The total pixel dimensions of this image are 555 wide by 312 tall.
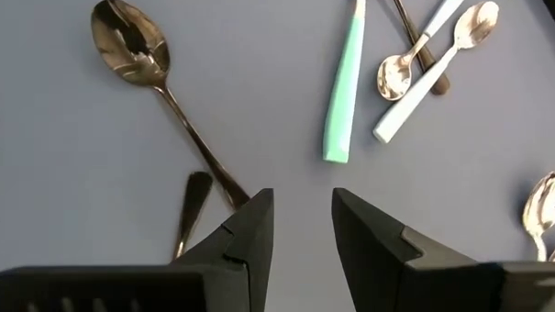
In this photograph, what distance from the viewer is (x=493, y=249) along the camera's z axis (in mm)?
262

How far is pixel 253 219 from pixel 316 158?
15.5 cm

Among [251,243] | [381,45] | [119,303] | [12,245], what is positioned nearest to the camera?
[119,303]

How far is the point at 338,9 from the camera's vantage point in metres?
0.233

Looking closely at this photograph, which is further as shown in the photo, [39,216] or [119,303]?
[39,216]

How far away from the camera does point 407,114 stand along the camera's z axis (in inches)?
9.23

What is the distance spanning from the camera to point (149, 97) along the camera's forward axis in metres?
0.204

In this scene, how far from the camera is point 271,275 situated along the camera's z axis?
0.221 m

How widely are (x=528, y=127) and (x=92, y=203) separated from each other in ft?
1.200

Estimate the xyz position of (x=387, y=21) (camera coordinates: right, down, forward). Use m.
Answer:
(0.090, -0.110, 0.241)

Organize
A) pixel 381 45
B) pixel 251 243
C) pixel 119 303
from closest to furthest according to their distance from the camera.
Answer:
pixel 119 303 < pixel 251 243 < pixel 381 45

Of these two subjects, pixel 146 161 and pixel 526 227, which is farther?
pixel 526 227

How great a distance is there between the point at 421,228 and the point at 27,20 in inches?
12.58

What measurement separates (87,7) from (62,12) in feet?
0.049

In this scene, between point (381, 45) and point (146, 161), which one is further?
point (381, 45)

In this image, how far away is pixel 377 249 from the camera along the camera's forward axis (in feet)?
0.233

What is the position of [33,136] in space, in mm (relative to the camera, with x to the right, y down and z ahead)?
(-153, -12, 189)

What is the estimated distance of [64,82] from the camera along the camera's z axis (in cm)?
19.3

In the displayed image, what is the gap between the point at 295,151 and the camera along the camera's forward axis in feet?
0.740

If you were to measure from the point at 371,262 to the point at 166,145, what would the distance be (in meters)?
0.168

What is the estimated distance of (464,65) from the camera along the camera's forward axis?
0.840 feet

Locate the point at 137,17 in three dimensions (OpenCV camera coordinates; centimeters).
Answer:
(-8.9, -8.8, 19.1)

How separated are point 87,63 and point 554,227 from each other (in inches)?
16.25
